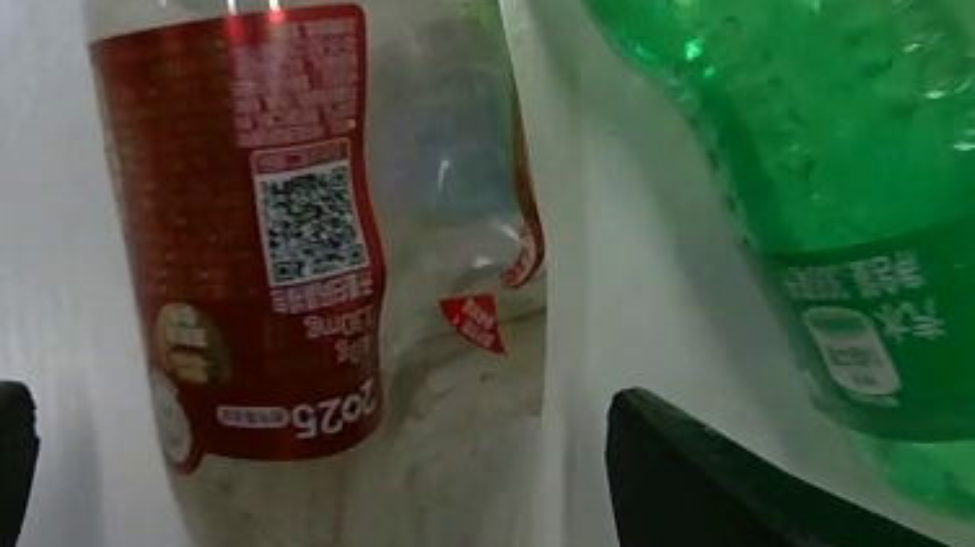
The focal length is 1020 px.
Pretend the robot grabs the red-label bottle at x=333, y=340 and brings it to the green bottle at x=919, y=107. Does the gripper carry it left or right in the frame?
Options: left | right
right

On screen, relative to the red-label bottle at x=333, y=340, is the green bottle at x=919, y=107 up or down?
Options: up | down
up

